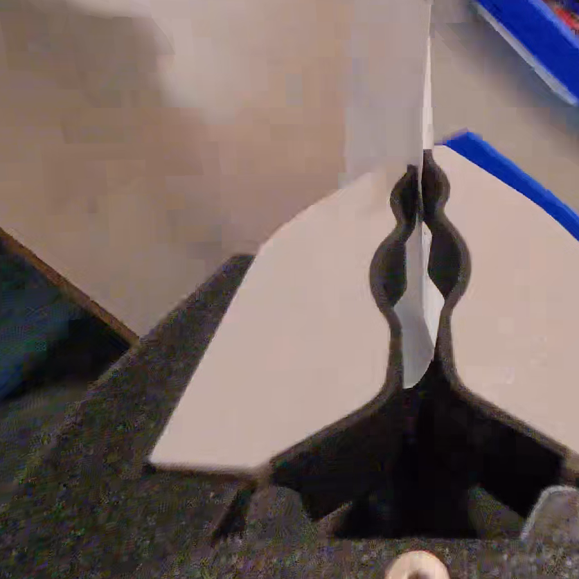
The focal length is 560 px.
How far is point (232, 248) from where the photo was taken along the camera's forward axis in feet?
1.178

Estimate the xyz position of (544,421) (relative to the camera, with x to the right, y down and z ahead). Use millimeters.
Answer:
(31, 16, 65)

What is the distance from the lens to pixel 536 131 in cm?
45.9

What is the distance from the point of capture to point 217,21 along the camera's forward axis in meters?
0.396

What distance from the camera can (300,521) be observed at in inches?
2.50

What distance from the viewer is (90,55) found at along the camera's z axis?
0.365 meters

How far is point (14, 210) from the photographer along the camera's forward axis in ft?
1.095

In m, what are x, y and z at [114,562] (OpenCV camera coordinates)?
(-0.015, 0.026, 0.066)

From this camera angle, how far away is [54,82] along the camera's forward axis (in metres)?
0.355

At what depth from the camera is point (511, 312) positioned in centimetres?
7.9

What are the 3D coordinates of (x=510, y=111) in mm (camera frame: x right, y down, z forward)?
(200, -162, 456)

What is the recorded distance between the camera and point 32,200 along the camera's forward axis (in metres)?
0.338
